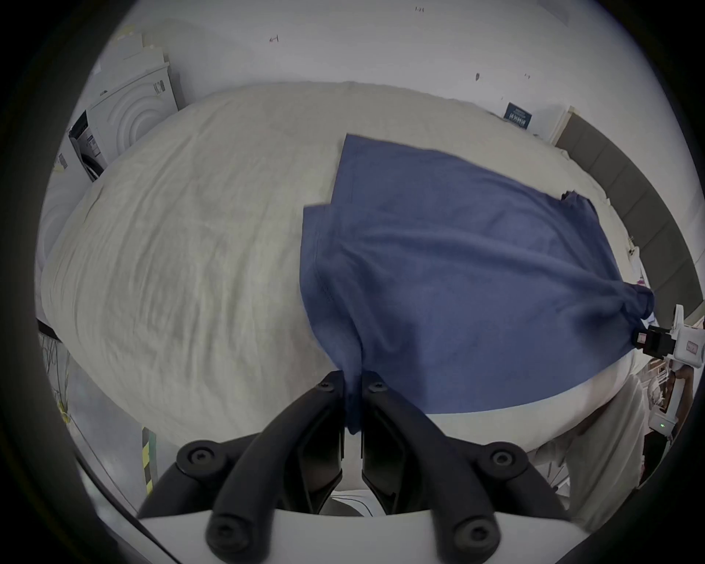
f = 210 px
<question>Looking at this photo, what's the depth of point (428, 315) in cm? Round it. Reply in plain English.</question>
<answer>16 centimetres or so.</answer>
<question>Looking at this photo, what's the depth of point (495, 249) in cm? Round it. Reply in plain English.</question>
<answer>19 centimetres or so.</answer>
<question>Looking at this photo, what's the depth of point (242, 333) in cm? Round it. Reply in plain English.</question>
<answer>13 centimetres or so.</answer>
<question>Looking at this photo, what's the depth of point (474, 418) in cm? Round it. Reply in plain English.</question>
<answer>12 centimetres or so.</answer>
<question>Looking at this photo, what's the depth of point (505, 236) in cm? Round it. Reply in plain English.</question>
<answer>21 centimetres or so.</answer>
